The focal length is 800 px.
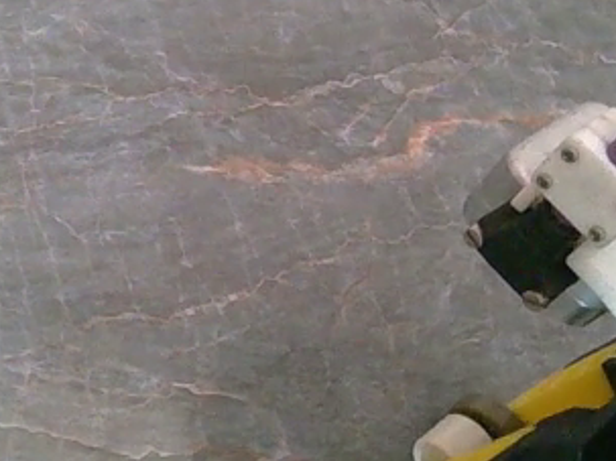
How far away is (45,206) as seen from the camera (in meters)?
0.254

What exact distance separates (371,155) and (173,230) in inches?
3.52

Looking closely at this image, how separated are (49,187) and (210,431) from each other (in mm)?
95

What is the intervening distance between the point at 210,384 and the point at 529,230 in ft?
0.377

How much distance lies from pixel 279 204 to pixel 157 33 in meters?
0.082

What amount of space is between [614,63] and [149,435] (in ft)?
0.941

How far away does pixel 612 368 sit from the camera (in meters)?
0.233

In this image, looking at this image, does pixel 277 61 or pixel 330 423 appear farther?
pixel 277 61

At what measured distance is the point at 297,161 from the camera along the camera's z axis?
30.3 cm

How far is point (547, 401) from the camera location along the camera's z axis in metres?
0.251

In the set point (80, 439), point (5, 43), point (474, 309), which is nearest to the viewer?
point (80, 439)

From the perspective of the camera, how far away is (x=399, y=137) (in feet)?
1.073

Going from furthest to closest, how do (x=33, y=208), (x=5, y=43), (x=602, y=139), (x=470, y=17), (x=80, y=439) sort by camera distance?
(x=470, y=17) → (x=5, y=43) → (x=33, y=208) → (x=80, y=439) → (x=602, y=139)

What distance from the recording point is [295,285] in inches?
11.02

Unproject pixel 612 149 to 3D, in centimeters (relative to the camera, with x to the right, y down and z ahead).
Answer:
(6.4, -1.7, 18.1)

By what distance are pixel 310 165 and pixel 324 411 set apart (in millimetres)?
92

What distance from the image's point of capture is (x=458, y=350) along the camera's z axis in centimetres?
29.6

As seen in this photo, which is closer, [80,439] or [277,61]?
[80,439]

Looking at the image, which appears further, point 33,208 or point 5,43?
point 5,43

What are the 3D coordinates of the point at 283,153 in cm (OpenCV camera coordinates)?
(-1.0, -2.9, 30.2)

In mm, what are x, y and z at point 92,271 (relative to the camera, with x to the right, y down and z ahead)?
(-69, 13, 251)

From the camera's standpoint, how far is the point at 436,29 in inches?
14.27

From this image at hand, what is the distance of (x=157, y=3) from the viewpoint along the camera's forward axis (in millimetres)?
308
